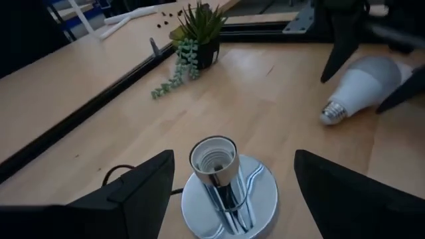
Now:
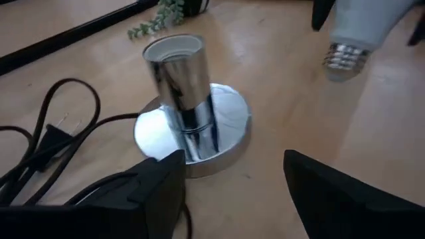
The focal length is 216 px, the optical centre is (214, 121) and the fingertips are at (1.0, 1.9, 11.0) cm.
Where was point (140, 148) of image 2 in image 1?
[189, 228]
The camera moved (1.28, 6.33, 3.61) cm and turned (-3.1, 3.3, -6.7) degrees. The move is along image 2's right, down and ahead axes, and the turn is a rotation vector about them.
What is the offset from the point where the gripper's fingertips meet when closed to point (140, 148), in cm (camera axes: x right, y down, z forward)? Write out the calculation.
Match in image 1: (189, 228)
Lens distortion: small
Without the rotation = (189, 228) rotated by (3.1, -3.3, 6.7) degrees = (166, 211)
Parallax in y = 211 - 148 = 63 px
Pixels from centre = 211 - 121 = 90 px
Depth = (focal length * move down - pixels from centre * move ahead) / parallax = (216 * 6.33 - 90 * 3.61) / 63 = (1367.28 - 324.9) / 63 = 1042.38 / 63 = 16.5 cm
Right of the camera = (x - centre x) * depth / focal length = (140 - 214) * 16.5 / 216 = -5.7 cm
Down from the camera = (y - centre y) * depth / focal length = (148 - 121) * 16.5 / 216 = 2.1 cm
From the fingertips = (right, down, depth) - fingertips = (-5.7, 2.1, 16.5) - (1.0, 1.9, 11.0) = (-6.7, 0.2, 5.5) cm
Between the fingers? no
